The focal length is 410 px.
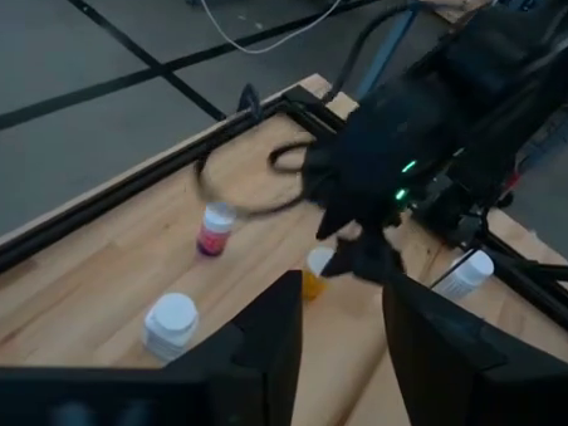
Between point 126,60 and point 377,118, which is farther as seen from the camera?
point 126,60

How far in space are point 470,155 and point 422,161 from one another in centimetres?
36.6

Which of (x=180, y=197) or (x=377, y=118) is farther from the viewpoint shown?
(x=180, y=197)

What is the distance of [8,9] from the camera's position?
2.096 metres

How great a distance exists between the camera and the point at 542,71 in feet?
1.009

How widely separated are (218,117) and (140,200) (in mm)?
1628

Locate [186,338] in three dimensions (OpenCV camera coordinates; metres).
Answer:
(-0.095, 0.124, 0.404)

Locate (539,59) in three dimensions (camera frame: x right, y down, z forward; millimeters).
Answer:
(197, -118, 302)

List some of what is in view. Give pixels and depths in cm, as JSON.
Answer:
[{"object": "pink-capped bottle", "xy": [214, 228], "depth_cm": 49.6}]

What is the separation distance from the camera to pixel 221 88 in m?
2.284

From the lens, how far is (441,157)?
0.322 metres

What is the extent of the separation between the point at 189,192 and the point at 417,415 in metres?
0.552

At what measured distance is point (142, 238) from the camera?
21.00 inches

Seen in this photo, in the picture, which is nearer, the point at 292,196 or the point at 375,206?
the point at 375,206

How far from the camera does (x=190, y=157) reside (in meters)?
0.637

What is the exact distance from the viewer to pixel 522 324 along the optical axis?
0.650m

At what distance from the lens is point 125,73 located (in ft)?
6.885

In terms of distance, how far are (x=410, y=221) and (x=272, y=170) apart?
26.3 cm
